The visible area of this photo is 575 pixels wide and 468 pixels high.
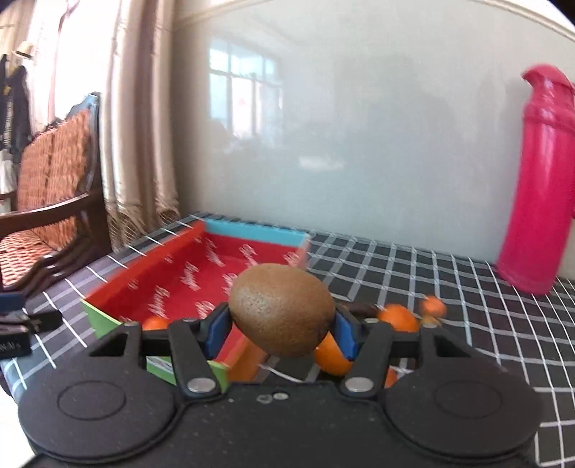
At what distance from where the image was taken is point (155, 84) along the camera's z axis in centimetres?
52.1

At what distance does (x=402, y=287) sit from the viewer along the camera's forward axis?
34.5cm

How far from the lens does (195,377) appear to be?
0.190 feet

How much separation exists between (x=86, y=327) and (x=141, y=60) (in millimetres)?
628

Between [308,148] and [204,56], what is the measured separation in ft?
1.229

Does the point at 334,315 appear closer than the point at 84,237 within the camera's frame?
Yes

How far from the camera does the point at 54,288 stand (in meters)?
0.297

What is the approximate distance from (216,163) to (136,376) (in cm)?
62.7

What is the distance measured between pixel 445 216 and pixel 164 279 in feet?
1.603

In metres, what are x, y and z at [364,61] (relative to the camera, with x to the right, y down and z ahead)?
(0.157, -0.346, 0.404)

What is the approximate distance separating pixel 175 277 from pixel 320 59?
1.563 feet

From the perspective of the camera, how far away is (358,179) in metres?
0.496

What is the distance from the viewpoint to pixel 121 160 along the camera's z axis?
0.554 m

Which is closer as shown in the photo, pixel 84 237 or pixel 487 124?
pixel 487 124

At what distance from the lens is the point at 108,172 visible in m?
0.570

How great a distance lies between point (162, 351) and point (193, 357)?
0.023 m

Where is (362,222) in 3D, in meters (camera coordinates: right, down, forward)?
(0.160, -0.044, 0.520)

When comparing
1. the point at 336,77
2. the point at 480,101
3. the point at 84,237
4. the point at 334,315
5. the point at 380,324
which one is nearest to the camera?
the point at 380,324

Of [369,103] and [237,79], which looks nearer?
[369,103]

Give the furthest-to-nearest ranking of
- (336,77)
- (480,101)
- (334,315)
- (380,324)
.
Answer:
(336,77), (480,101), (334,315), (380,324)

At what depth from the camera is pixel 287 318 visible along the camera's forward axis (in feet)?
0.325

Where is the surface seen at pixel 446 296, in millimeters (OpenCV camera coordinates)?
(228, 71, 316)

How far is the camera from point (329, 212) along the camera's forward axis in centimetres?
54.5
